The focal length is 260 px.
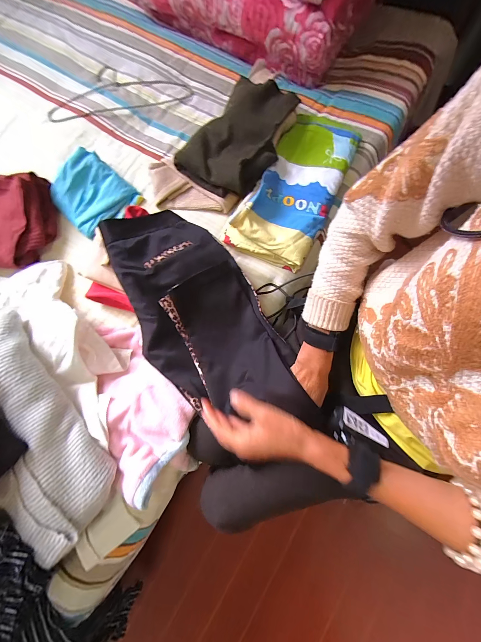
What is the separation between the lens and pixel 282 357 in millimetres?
456

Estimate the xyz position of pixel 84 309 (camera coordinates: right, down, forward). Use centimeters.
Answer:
(-33.8, -2.4, 55.4)

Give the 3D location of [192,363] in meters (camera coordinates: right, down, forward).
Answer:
(-0.092, 0.081, 0.493)

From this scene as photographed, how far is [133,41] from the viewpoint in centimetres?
69.0

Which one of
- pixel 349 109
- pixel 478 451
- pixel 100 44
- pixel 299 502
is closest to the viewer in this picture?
pixel 478 451

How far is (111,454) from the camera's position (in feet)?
1.483

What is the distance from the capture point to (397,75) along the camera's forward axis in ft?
2.043

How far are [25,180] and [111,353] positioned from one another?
16.60 inches

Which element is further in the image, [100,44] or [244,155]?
[100,44]

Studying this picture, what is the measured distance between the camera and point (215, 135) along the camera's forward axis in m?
0.572

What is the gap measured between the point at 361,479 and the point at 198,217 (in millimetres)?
561

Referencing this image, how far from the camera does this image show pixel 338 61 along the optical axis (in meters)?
0.679

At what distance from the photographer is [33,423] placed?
41.5 centimetres

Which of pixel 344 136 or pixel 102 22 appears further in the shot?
pixel 102 22

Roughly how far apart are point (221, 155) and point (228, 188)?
0.277 ft

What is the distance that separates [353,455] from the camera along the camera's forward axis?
287mm

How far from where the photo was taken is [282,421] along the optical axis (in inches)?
12.05

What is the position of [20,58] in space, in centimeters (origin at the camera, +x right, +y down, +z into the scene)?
(-61.2, -72.8, 71.3)

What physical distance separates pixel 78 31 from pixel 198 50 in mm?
358

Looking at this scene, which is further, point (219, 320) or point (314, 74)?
point (314, 74)

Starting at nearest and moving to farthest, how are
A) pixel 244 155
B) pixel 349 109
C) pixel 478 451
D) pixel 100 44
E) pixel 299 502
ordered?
pixel 478 451, pixel 299 502, pixel 244 155, pixel 349 109, pixel 100 44

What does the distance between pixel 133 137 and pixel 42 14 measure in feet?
1.745

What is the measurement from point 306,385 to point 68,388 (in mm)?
437
